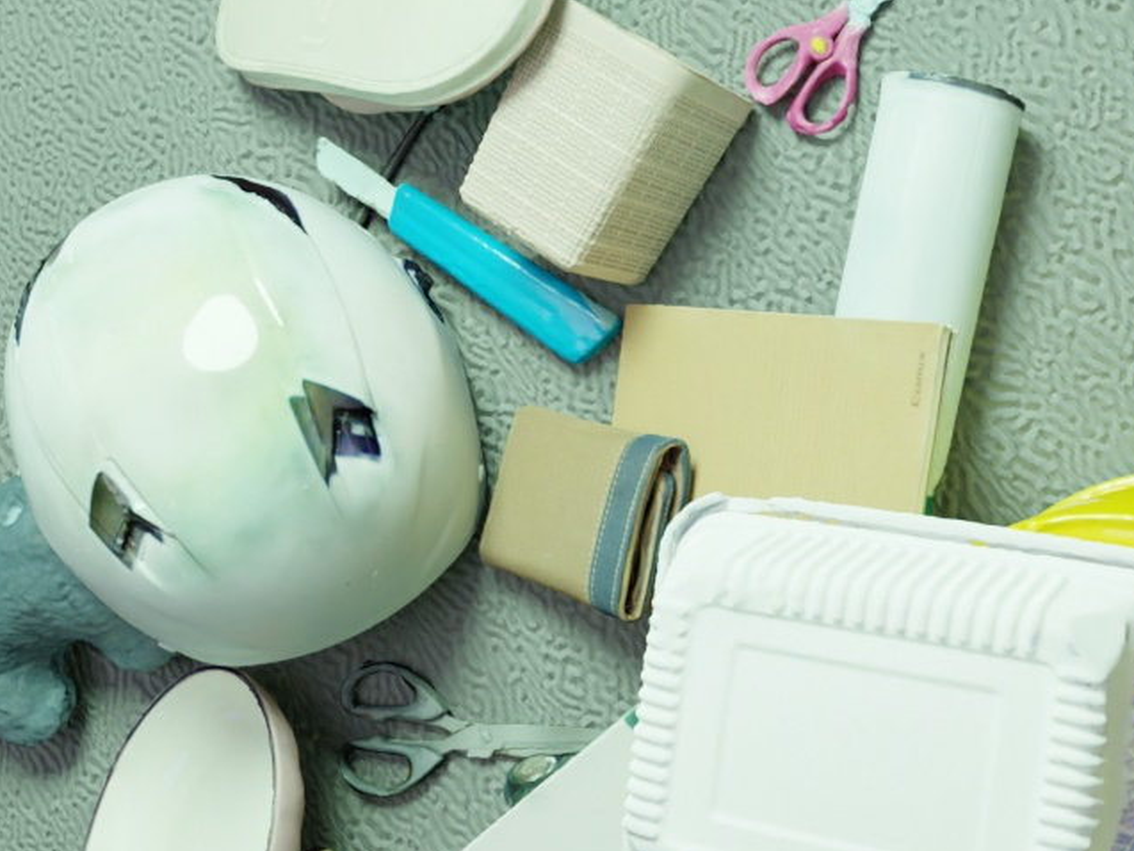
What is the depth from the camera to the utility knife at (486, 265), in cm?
85.3
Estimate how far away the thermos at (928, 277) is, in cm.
75.0
